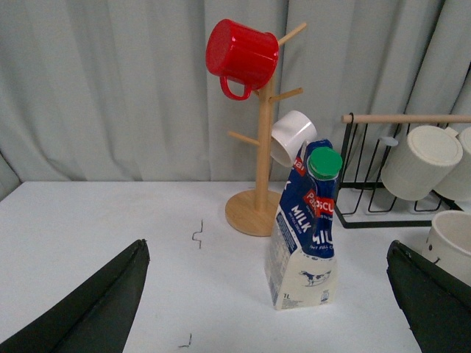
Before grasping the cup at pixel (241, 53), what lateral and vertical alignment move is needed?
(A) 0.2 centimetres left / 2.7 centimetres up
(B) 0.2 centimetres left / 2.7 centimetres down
A
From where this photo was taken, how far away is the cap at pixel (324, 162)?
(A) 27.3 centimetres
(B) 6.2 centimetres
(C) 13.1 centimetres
A
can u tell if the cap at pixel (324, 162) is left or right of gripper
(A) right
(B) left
A
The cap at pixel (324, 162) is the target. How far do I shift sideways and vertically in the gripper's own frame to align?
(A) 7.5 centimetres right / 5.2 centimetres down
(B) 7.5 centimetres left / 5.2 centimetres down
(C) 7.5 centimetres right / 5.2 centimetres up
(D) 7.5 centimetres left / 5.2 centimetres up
A
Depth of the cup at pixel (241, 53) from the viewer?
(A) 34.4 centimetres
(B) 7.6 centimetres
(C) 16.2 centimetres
A
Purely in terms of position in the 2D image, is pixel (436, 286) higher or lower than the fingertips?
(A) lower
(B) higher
A
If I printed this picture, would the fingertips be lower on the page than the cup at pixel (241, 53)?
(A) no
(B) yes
B
